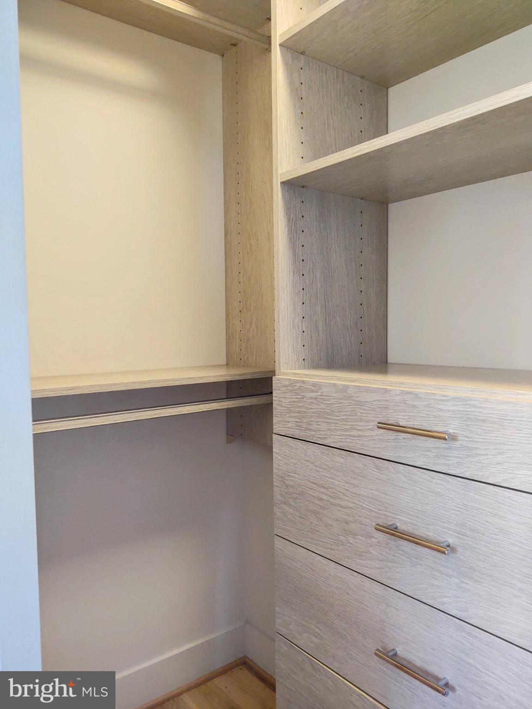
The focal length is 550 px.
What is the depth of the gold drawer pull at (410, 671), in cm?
91.4
